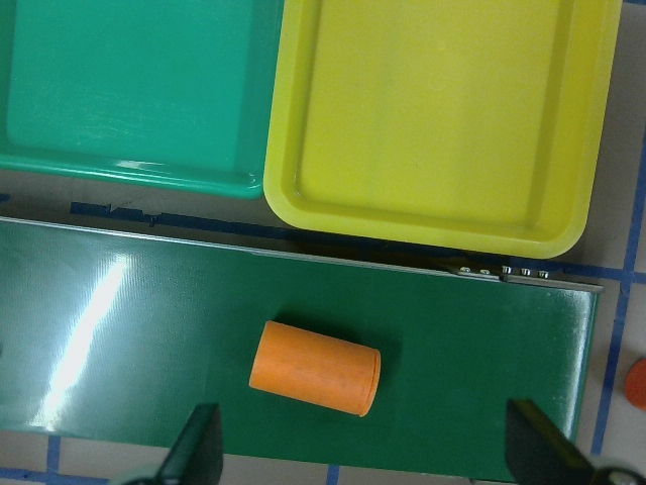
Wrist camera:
Question: How wide is the plain orange cylinder at (306, 366) where the fingers would close on it in cm? Leave out the unit.
Answer: 4.5

Question: Whats the length of the plain orange cylinder at (306, 366)
In cm, please. Leave out the unit.
Answer: 8.3

